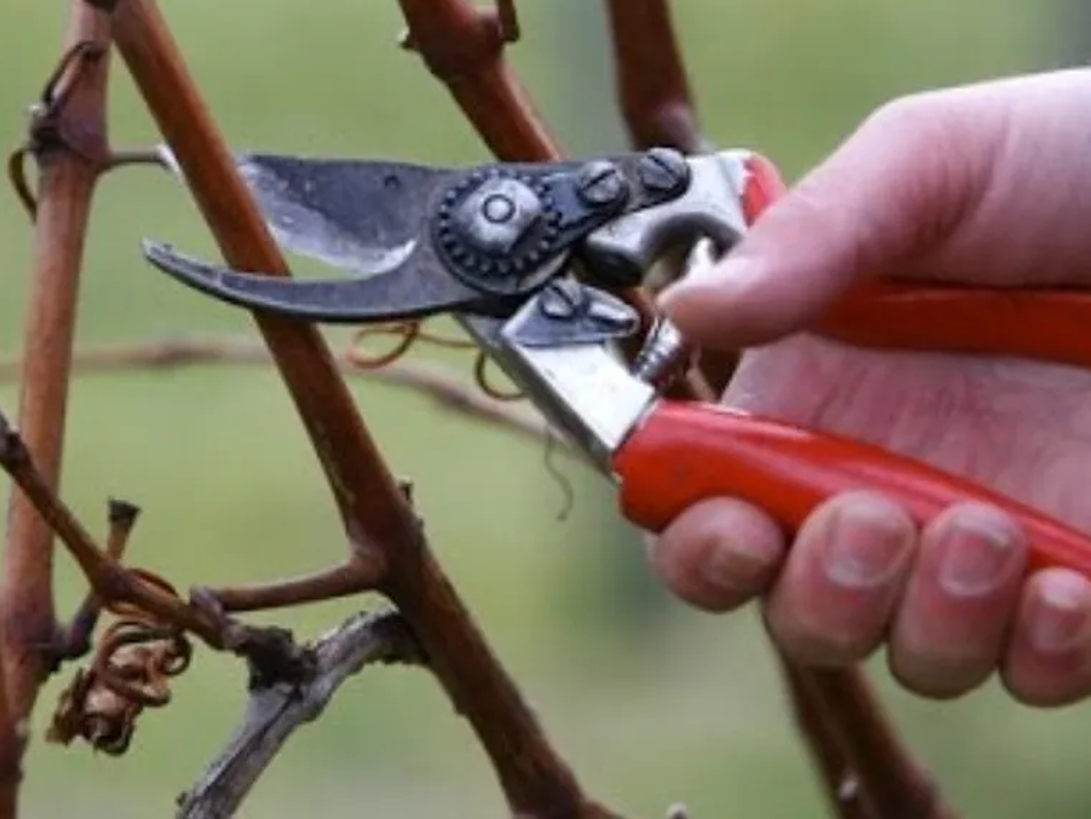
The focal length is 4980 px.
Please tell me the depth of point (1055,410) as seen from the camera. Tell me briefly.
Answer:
Looks like 105.6 centimeters.
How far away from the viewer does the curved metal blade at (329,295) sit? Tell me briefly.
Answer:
Maybe 93.8 centimeters.
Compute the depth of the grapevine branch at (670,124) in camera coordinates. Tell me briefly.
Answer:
Maybe 106.7 centimeters.
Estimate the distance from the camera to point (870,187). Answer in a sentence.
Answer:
It's roughly 98.9 centimeters from the lens.
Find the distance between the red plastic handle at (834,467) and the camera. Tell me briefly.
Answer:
Depth: 97.0 centimeters.
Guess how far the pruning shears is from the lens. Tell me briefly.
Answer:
Somewhere near 96.8 centimeters.
